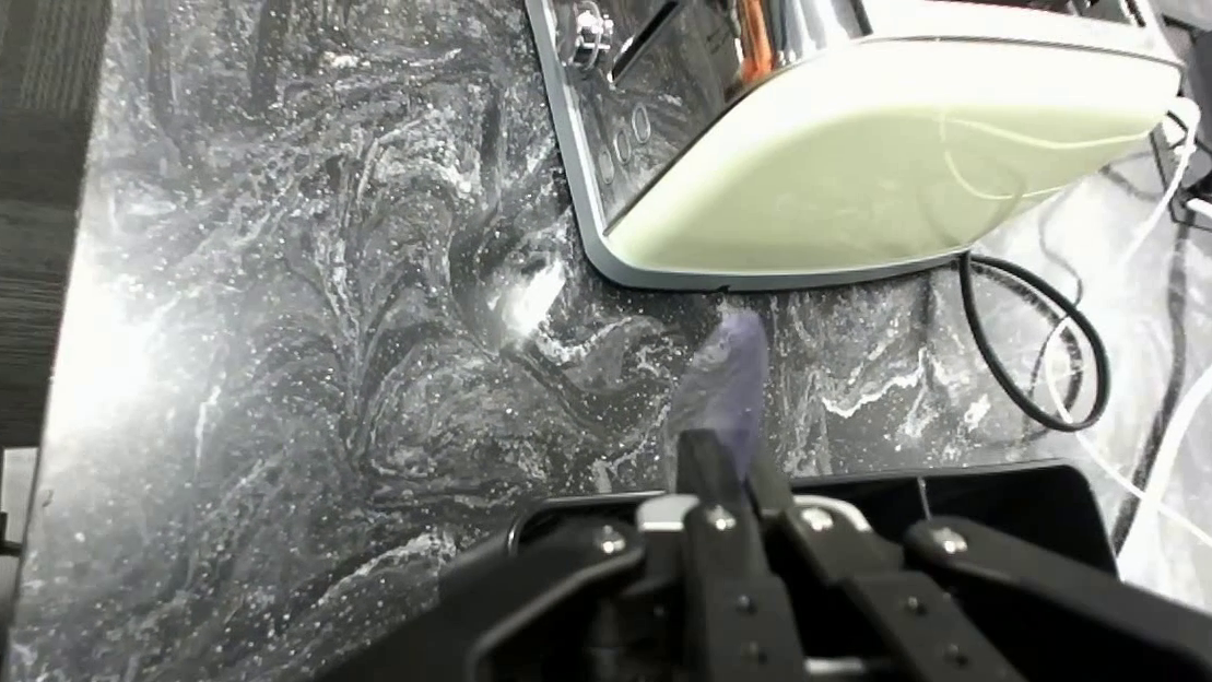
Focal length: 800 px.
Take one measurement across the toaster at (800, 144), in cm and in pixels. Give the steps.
True size ≈ 28.1 cm
Edge pixels: (559, 144), (1134, 144)
Size in the image = 1134 − 559 = 575 px
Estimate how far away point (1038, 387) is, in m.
0.534
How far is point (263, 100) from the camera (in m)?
0.368
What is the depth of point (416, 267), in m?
0.379
